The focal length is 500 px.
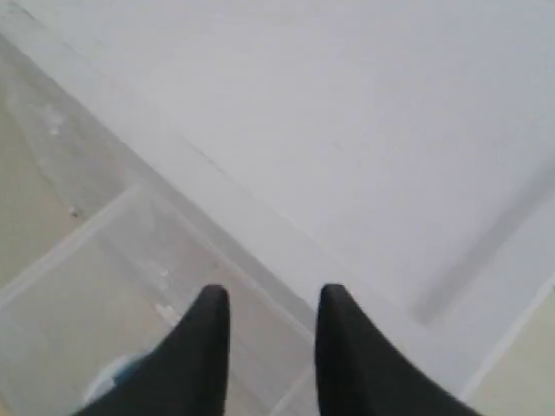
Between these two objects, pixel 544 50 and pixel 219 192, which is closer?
pixel 219 192

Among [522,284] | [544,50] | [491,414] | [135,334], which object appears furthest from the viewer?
[135,334]

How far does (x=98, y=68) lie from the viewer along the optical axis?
249 millimetres

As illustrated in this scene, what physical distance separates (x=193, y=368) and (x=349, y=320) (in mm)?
33

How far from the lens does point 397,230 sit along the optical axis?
18.6 centimetres

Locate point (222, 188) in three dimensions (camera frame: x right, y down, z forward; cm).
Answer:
(-2.2, -0.8, 20.0)

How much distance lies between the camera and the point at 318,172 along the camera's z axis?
0.20 metres

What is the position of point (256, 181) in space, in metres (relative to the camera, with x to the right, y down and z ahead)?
(-0.009, -0.011, 0.203)

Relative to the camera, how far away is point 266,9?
28.7cm

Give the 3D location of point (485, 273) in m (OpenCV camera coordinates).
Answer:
(0.072, 0.022, 0.174)

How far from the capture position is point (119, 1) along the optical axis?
11.48 inches

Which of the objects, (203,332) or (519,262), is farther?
(519,262)

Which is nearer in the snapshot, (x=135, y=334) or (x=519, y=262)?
(x=519, y=262)

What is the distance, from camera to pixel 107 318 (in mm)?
424

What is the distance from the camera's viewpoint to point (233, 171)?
0.21m

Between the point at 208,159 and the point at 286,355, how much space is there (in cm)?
11.2

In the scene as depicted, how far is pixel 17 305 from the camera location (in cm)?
43.2

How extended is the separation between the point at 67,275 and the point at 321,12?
1.043ft

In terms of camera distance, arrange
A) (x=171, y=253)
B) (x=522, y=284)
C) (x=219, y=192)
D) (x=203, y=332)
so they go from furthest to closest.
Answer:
(x=171, y=253) → (x=219, y=192) → (x=522, y=284) → (x=203, y=332)

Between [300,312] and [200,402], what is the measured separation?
93 millimetres

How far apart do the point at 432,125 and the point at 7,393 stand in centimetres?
36.4

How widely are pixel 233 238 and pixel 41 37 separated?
0.550 feet

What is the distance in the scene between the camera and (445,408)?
0.07 meters
